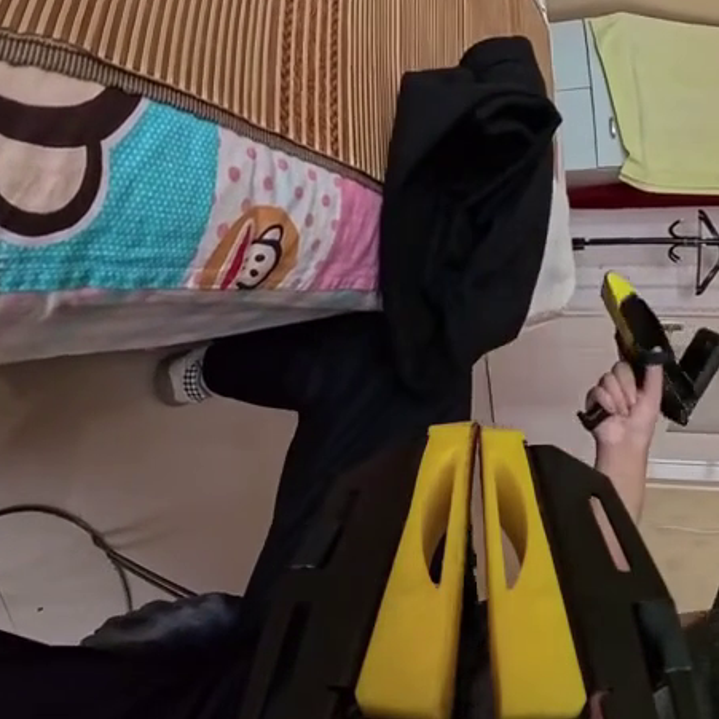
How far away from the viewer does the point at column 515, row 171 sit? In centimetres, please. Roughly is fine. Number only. 54
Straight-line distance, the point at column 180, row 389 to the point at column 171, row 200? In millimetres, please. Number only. 840
